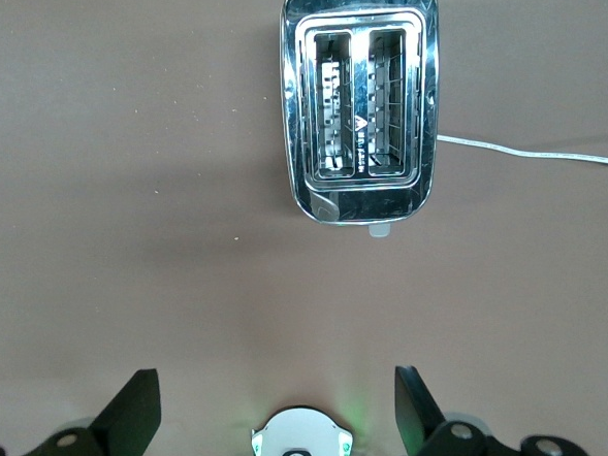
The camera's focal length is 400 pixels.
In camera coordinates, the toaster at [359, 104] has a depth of 39.9 cm.
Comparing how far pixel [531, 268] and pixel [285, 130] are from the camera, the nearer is pixel [285, 130].
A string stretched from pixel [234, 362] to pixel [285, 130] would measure 45.9 cm.
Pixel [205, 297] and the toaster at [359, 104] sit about 42.0 cm from each other.
